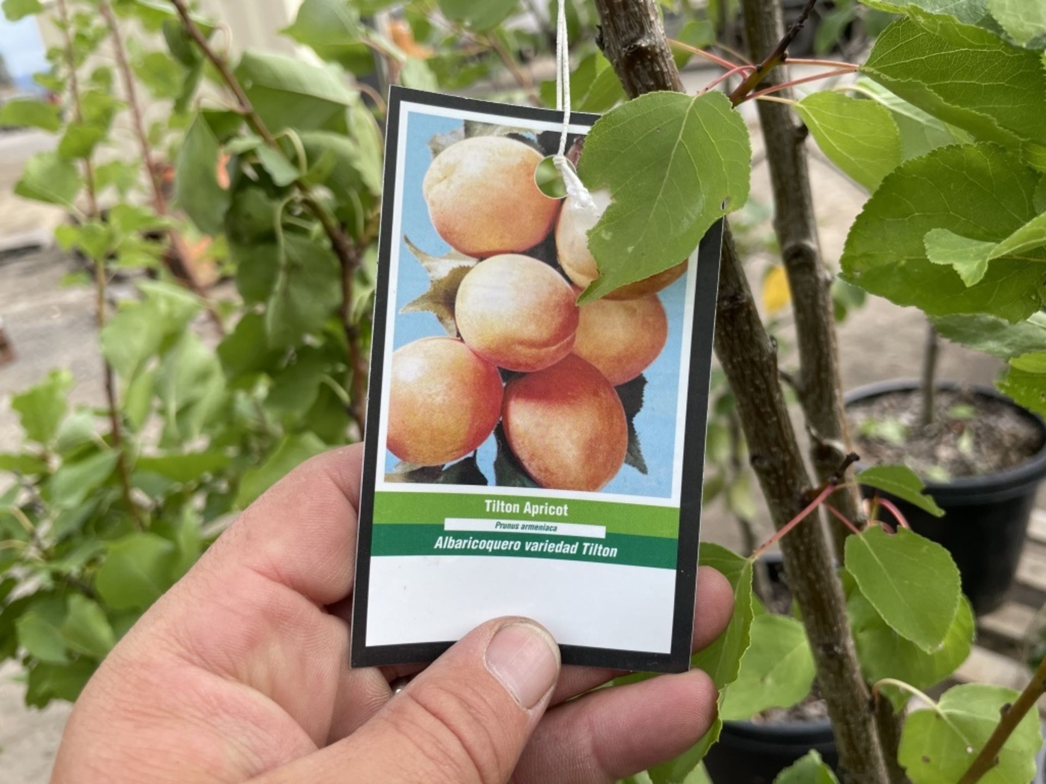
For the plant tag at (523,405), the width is 7.5 cm.
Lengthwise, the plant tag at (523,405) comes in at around 12.4 cm.
